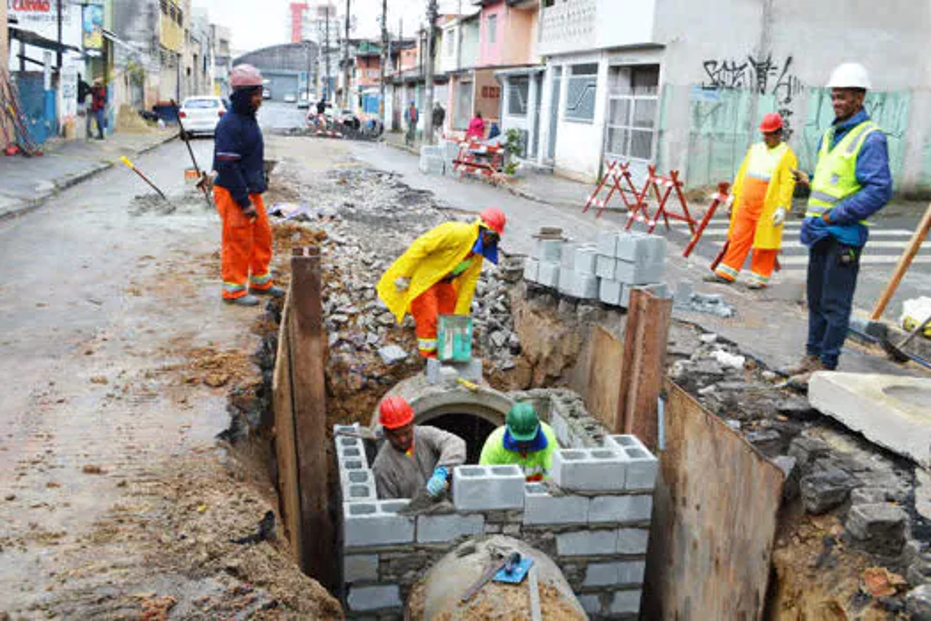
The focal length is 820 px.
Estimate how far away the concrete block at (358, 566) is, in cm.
516.8
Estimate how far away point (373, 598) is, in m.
5.293
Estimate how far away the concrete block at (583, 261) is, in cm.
756.8
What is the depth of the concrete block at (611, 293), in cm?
739.8
